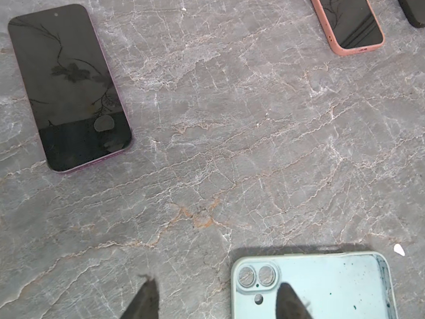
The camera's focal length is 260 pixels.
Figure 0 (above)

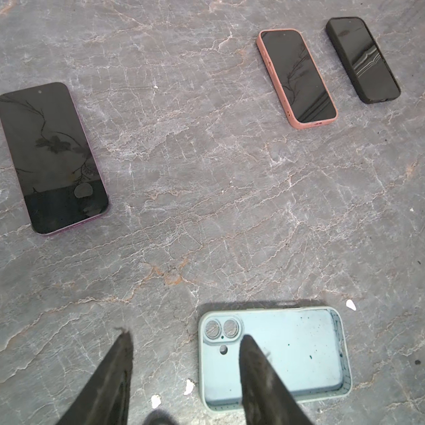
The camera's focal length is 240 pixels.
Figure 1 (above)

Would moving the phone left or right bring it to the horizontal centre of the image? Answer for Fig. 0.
right
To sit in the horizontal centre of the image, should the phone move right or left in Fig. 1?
right
